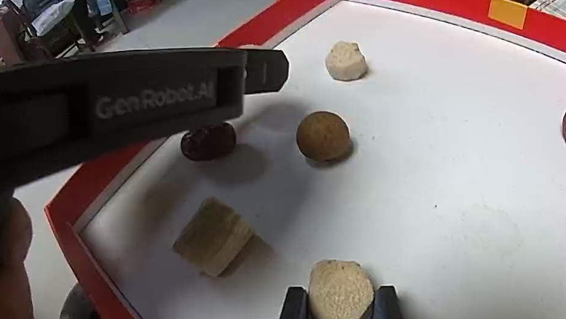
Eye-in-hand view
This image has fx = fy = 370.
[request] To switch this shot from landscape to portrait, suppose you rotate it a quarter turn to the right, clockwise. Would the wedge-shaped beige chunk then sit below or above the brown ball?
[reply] above
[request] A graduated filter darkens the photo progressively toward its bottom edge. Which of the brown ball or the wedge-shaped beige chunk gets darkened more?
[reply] the wedge-shaped beige chunk
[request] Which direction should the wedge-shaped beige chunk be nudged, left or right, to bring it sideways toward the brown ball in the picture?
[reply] right
